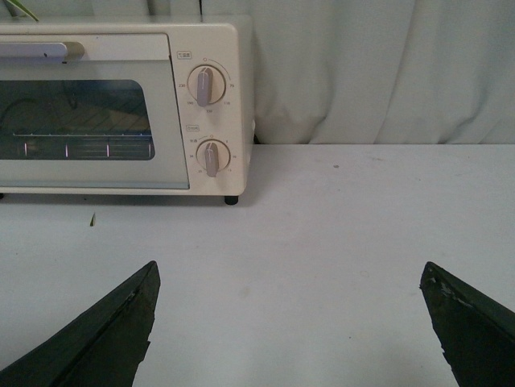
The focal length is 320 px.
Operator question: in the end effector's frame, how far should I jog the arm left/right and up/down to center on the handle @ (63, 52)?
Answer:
left by 17.4 cm, up by 4.2 cm
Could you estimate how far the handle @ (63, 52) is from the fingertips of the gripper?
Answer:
28.2 cm
